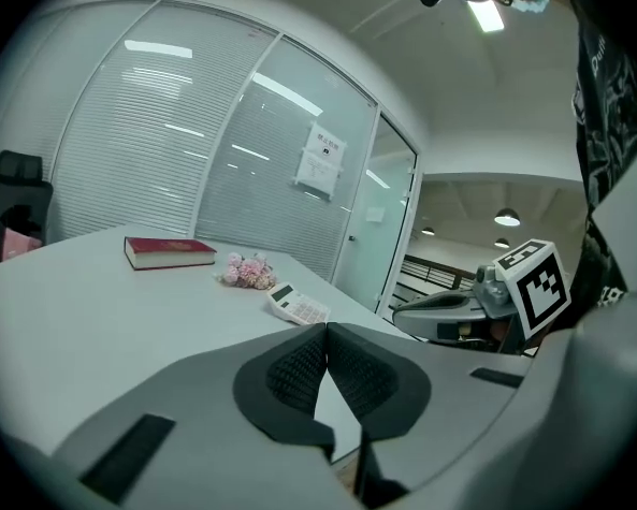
(1) What depth would a depth sensor at the camera report for the calculator at (298, 306)? Measure in m. Format: JSON
Solution: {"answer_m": 0.38}
(2) depth of point (352, 285) relative to point (286, 220), how much more
Measure in m. Format: JSON
Solution: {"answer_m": 1.35}
(3) Looking at this photo, what's the depth of point (430, 154)? Measure in m. Format: JSON
Solution: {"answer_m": 1.90}
(4) Need depth of point (435, 174) from the camera. Measure in m. Format: JSON
Solution: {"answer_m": 1.87}
(5) What depth does the camera see point (200, 130) at? Measure in m. Format: JSON
Solution: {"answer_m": 0.66}
(6) closer to camera: point (469, 294) or point (421, 202)? Format: JSON
Solution: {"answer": "point (469, 294)"}
(7) Can you measure point (430, 154) to the calculator at (298, 306)? Measure in m. Format: JSON
Solution: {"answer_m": 2.85}
(8) For the log: distance between point (200, 130) and point (352, 285)? Measure in m. Format: JSON
Solution: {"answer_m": 2.47}
